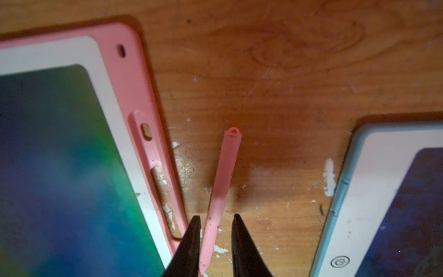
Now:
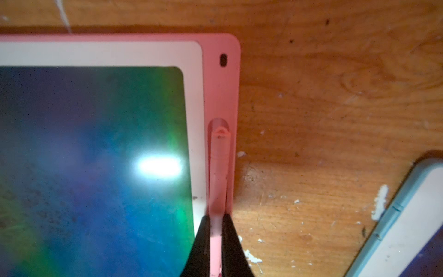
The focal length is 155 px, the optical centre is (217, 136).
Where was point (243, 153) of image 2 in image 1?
[177, 143]
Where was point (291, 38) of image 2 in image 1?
[187, 17]
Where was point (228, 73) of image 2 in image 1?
[130, 63]
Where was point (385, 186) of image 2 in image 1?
[329, 160]
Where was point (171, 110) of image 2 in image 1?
[90, 109]
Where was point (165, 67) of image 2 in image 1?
[69, 66]
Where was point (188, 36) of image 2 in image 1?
[84, 31]
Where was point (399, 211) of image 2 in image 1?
[347, 184]
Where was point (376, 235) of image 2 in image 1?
[332, 211]
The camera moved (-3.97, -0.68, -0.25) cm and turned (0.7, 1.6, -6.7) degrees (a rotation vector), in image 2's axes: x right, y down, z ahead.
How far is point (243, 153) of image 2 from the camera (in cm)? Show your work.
Same point in image 1: (177, 143)
Lens distortion: small
Without the rotation = (177, 143) rotated by (-0.7, -1.6, 6.7) degrees = (172, 140)
Disparity in x = 172 - 243 = -71 px
Pixels from centre = 172 - 217 = -45 px
Depth = (focal length * move right - pixels from centre * move ahead) / disparity = (155 * (-3.97) - (-45) * (-0.25)) / (-71) = (-615.35 - 11.25) / (-71) = -626.6 / (-71) = 8.8 cm
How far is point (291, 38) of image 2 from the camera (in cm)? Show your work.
Same point in image 1: (187, 17)
Lens distortion: small, but non-square pixels can throw off triangulation
Depth by eye ≈ 6.6 cm
